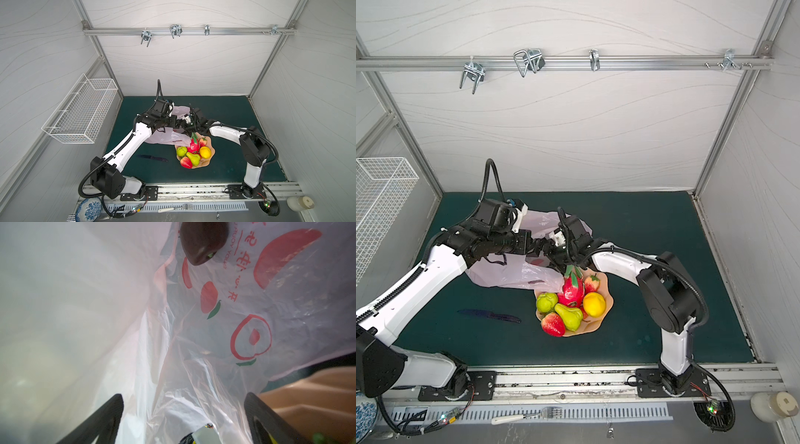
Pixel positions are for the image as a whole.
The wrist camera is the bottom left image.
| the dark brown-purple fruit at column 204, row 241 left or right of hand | Right. |
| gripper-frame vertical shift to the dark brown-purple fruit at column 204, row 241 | Up: 0.110 meters. |
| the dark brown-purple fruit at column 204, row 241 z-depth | 0.158 meters. |
